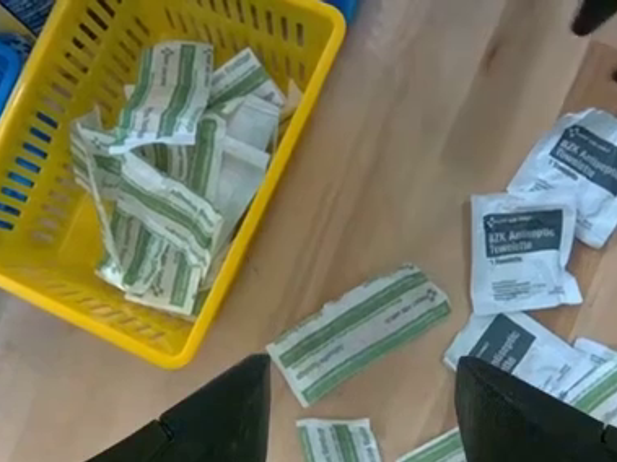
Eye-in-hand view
Along the direction of approach, how far does the yellow bin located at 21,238 lie ahead of the tips, in mm? Roughly is fine. Tell me briefly.
Something like 135 millimetres.

Do we move right or left to line up with the green-and-white strip packet located at 376,318? Tell me briefly.
Going by the photo, right.

For the yellow bin, what's the left/right correction for the gripper, in mm? Roughly is fine. Tell me briefly.
From here, 146 millimetres to the left.

